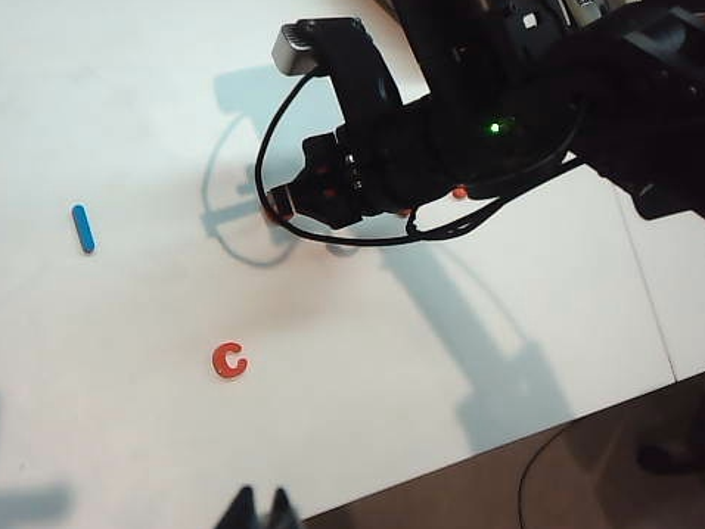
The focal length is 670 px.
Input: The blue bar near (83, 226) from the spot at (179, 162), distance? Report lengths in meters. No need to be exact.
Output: 0.08 m
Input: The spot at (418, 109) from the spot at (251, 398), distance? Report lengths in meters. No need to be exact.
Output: 0.23 m
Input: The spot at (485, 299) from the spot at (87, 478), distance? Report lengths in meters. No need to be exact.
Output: 0.34 m
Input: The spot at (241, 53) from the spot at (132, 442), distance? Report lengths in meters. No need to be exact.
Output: 0.30 m
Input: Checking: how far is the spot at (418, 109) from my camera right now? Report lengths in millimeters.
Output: 360 mm
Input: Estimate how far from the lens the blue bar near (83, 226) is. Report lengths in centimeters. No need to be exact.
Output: 43 cm
